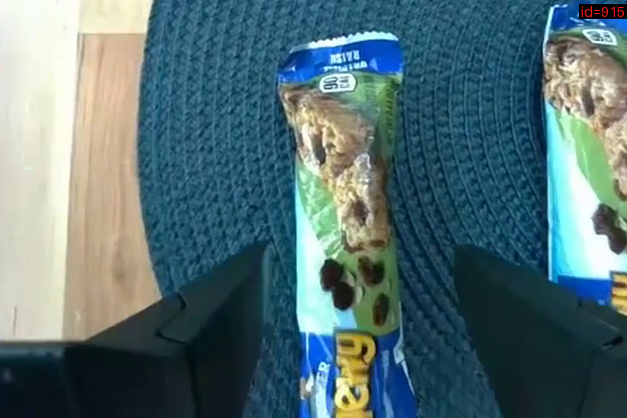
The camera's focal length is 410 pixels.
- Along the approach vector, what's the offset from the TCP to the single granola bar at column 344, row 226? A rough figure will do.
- About 10mm.
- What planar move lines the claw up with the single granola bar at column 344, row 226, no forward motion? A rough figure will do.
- Go 7mm left and 6mm up.
